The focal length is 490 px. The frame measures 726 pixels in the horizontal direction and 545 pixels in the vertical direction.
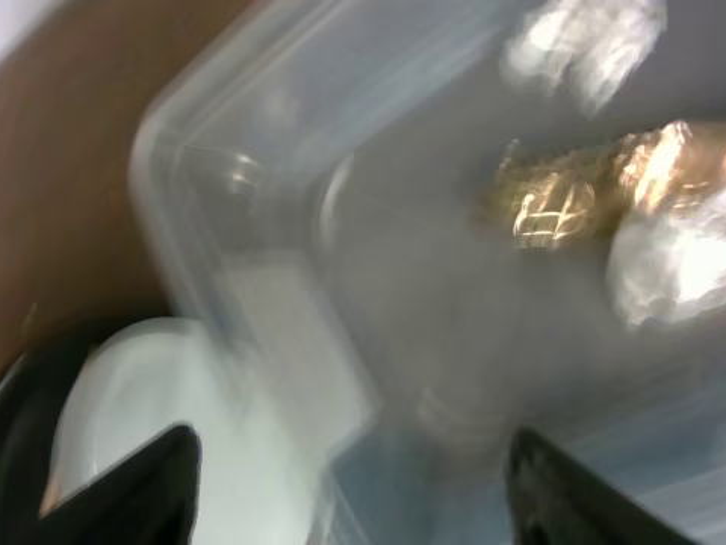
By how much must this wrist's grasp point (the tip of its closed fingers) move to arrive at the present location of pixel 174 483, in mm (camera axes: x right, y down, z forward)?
(-29, 1, -13)

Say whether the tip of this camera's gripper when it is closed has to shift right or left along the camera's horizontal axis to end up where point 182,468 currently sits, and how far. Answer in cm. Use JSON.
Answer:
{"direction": "left", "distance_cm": 2.9}

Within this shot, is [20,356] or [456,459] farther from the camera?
[20,356]

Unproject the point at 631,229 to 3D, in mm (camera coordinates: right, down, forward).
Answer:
(106, -17, 196)

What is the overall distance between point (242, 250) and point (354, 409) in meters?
0.11

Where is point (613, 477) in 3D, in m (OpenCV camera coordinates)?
(0.109, 0.089, 0.216)

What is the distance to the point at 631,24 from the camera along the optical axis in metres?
0.21

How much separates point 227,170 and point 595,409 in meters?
0.23

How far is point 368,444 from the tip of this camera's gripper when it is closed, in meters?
0.16

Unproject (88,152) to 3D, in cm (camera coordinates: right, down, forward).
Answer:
(-18.4, -8.1, 32.2)

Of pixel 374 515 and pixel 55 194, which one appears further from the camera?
pixel 55 194

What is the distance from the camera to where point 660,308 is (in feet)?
0.64

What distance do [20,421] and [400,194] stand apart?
0.31m

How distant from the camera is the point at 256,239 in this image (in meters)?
0.28

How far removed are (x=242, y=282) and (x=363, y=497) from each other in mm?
133

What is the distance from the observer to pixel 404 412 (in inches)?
9.70

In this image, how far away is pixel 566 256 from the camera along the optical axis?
0.731 ft

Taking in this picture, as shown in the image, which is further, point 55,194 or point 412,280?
point 55,194

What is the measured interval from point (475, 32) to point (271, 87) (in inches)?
4.46

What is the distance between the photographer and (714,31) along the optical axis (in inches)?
8.05

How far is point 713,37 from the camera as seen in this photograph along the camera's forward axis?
205mm

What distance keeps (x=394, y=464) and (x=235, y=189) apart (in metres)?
0.17

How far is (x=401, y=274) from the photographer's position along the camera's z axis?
0.25 m

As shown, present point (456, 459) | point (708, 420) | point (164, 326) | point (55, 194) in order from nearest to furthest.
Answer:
point (708, 420), point (456, 459), point (164, 326), point (55, 194)

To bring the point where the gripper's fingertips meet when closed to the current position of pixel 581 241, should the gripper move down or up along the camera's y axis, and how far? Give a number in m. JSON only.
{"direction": "up", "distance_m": 0.048}

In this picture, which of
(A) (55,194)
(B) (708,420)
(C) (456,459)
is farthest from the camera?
(A) (55,194)

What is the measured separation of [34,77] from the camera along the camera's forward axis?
1.112ft
